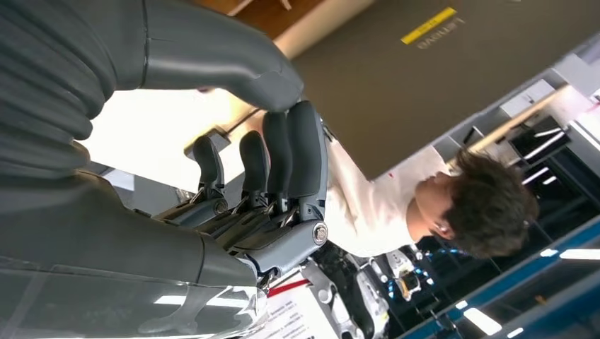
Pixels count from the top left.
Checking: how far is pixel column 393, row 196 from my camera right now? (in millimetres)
The camera is 919 mm from pixel column 393, row 196.

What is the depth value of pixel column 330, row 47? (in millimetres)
It's 436 mm away.

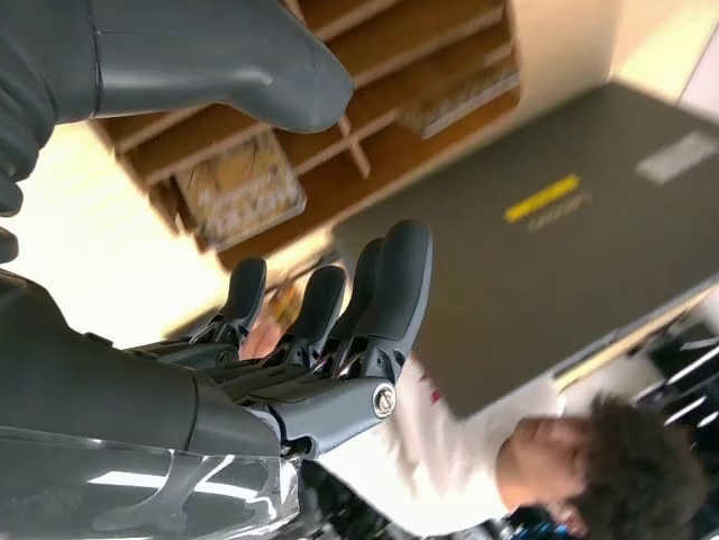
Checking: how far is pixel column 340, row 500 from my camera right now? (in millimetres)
The camera is 1989 mm from pixel column 340, row 500.

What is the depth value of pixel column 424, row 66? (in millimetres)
It's 253 mm away.

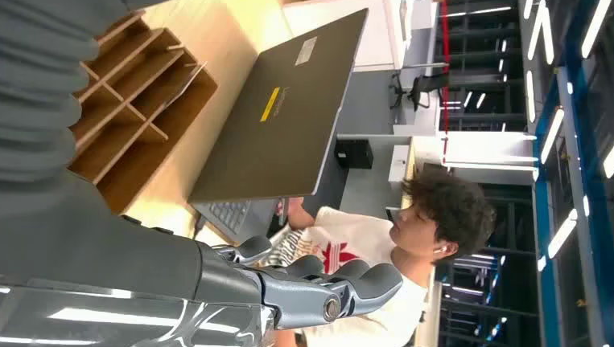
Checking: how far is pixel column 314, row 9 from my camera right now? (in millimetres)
The camera is 771 mm from pixel column 314, row 9.

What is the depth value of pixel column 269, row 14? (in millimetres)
It's 693 mm away.

